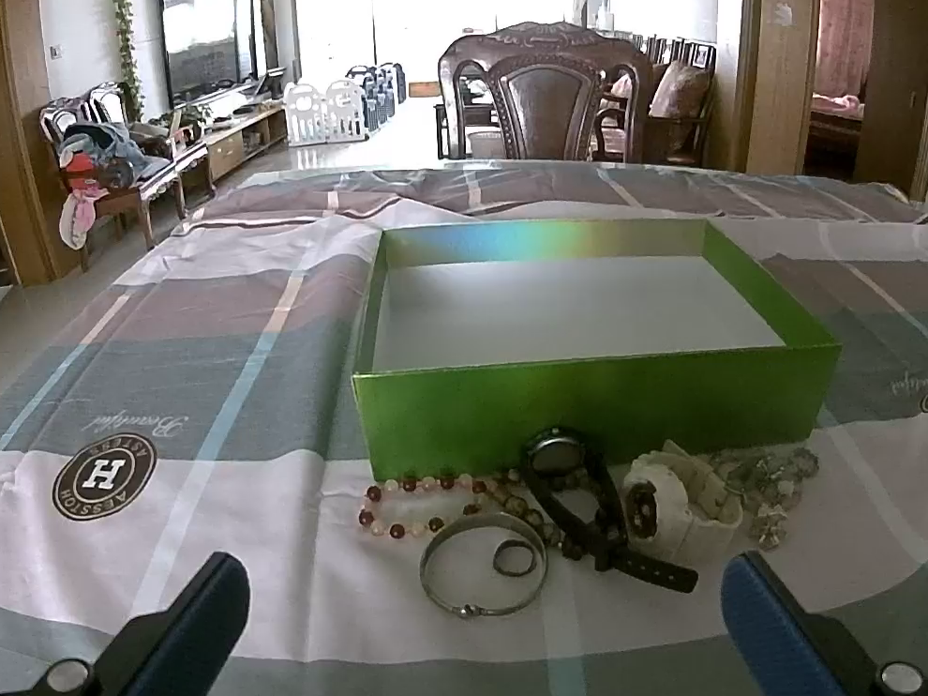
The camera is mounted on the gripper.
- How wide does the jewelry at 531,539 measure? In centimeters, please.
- 6.1 cm.
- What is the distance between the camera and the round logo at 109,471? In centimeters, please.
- 31.6 cm.
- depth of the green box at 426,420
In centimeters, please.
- 28.7 cm.
